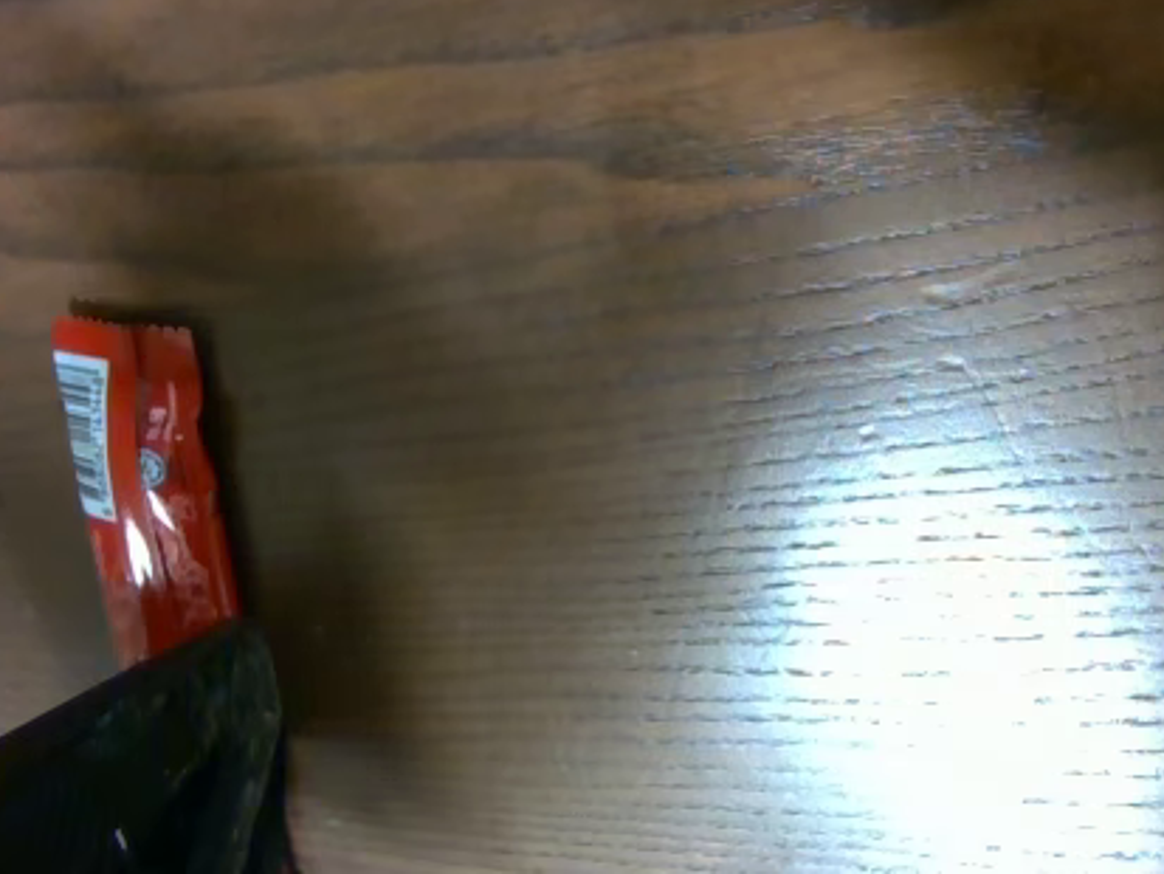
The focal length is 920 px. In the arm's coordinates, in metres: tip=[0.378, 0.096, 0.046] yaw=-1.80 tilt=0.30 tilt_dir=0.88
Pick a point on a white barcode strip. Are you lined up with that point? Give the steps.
White barcode strip: pixel (80, 367)
Where the gripper would land: (815, 478)
Offset right in the image ≈ -0.141 m
Offset up in the image ≈ 0.009 m
Image right, in the arm's axes = (cos(yaw), sin(yaw)) = (cos(-1.80), sin(-1.80)) = (-0.227, -0.974)
Image up, in the arm's axes = (-sin(yaw), cos(yaw)) = (0.974, -0.227)
Move = offset right × image right + offset up × image up = -0.141 × (-0.227, -0.974) + 0.009 × (0.974, -0.227) = (0.041, 0.135) m
Target = tip + move = (0.378, 0.096) + (0.041, 0.135) = (0.419, 0.231) m
Distance to move = √(0.041² + 0.135²) = 0.141 m
Lined up (within 0.02 m)? 0.141 ≥ 0.02, so no
